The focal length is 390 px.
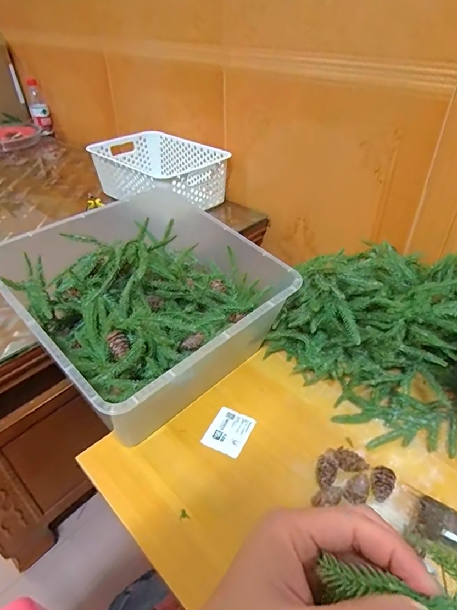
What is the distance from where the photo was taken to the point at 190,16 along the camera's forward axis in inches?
45.94

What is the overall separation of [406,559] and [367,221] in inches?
25.46

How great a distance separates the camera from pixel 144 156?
1.075 meters

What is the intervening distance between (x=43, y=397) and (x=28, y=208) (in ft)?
1.722

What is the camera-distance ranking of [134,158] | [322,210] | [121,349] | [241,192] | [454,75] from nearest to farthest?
[121,349]
[454,75]
[322,210]
[241,192]
[134,158]

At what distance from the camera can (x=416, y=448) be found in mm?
460

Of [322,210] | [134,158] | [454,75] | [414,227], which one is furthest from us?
[134,158]

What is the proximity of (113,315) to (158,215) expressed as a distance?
26.2 cm

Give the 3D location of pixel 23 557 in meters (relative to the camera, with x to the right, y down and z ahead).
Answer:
(-0.426, 0.524, 0.810)

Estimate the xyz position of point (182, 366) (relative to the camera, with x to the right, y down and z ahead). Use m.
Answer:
(-0.046, 0.061, 0.389)

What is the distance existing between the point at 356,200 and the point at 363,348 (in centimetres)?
32.1

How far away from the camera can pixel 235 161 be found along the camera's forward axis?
0.918m

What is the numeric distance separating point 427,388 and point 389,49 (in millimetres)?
496

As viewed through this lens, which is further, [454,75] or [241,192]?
[241,192]

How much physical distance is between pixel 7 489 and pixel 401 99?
917 millimetres

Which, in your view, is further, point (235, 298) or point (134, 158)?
point (134, 158)

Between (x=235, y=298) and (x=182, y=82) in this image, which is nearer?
(x=235, y=298)

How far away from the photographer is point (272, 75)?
0.730 meters

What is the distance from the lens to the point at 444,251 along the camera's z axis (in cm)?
65.2

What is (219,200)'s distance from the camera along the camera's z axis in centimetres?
92.6

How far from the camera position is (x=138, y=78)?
128.8 centimetres

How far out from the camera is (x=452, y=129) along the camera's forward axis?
567 mm

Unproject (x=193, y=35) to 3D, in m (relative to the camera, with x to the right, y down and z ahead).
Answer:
(-0.110, -0.847, 1.229)
